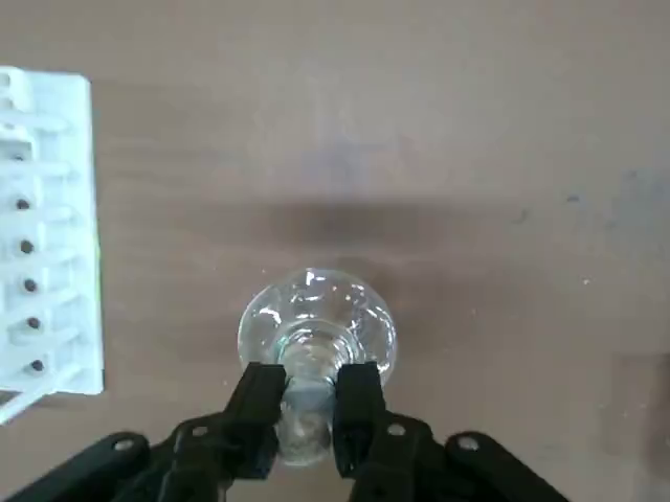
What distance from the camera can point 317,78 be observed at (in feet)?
0.817

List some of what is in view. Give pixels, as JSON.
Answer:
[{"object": "tiny clear glass burner", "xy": [316, 325]}]

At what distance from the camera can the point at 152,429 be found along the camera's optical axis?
303 mm

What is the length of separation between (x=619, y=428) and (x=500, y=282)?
0.146 meters

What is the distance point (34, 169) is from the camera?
0.258 meters

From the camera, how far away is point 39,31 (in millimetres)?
247

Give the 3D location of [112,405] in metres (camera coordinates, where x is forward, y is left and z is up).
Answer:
(0.300, 0.169, -0.112)

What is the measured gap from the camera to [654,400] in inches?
11.36

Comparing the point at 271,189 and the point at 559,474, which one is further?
the point at 559,474

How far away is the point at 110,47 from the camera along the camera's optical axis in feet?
0.815

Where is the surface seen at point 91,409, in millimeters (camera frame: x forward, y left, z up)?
(302, 185, -116)

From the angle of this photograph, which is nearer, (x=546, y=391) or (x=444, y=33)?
(x=444, y=33)

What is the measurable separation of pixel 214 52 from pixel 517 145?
0.198m

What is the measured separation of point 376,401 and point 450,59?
8.42 inches

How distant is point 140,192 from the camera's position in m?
0.267

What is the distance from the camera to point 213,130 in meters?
0.257

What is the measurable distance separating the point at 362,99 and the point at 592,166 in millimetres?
152

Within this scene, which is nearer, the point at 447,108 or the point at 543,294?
the point at 447,108
